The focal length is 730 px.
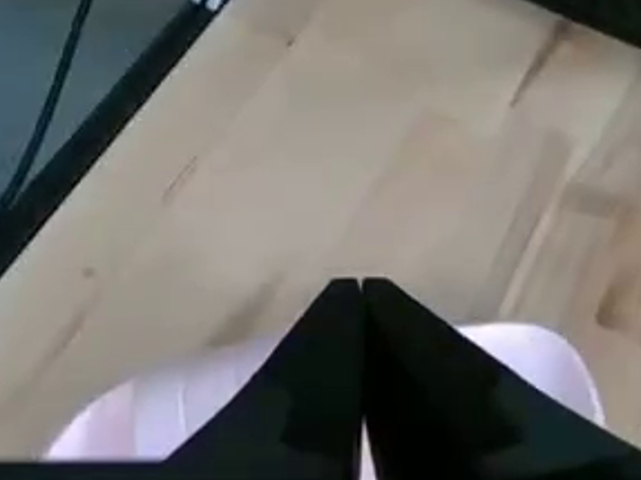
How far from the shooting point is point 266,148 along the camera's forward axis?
40.6 centimetres

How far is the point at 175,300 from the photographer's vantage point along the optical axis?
36.9 centimetres

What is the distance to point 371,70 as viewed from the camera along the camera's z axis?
0.431 meters

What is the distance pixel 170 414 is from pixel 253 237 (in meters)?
0.115

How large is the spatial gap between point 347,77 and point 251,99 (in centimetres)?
5.9

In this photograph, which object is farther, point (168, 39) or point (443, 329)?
point (168, 39)

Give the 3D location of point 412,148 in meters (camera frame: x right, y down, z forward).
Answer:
(0.051, -0.052, 0.409)

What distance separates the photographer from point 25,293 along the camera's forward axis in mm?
368

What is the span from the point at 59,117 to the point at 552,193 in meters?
0.283

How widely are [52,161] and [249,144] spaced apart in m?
0.111

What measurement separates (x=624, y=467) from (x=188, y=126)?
39.2 centimetres

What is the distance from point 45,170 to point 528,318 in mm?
270

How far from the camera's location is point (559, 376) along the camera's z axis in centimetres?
32.5

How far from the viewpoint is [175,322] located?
0.364 meters

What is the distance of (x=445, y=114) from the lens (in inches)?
16.48

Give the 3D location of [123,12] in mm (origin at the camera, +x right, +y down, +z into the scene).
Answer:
(-125, -145, 445)

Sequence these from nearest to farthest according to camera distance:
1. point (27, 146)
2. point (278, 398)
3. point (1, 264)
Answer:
point (278, 398)
point (1, 264)
point (27, 146)

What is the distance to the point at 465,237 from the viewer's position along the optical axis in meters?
0.388

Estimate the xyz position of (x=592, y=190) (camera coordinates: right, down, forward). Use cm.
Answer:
(14.9, -2.8, 40.1)

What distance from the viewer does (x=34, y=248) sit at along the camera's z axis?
14.87 inches

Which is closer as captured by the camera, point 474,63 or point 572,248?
point 572,248

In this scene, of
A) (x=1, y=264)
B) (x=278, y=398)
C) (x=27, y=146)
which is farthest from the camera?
(x=27, y=146)
